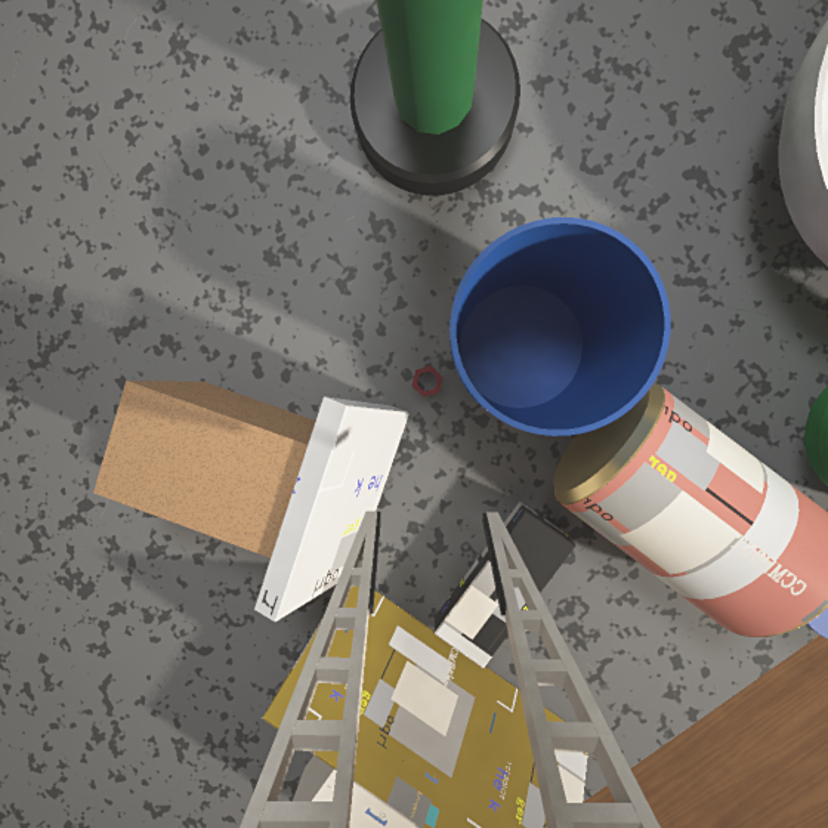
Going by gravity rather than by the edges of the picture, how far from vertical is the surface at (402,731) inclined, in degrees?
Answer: about 37 deg
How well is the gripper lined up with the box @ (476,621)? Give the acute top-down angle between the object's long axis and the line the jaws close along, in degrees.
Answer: about 56 deg
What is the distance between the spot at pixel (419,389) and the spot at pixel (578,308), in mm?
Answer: about 97 millimetres
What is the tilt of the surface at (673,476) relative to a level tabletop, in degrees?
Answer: about 4 deg
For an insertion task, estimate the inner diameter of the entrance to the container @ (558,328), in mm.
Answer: about 77 millimetres
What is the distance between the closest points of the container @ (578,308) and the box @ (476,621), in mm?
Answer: about 51 millimetres
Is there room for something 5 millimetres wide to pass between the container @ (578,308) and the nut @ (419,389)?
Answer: yes
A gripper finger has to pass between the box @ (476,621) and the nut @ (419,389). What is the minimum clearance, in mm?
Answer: about 79 millimetres
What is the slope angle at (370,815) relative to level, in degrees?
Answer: about 0 deg
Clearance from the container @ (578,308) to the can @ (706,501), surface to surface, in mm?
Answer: about 15 millimetres
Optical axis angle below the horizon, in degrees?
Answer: about 85 deg
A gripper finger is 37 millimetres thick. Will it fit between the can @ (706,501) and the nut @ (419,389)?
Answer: yes
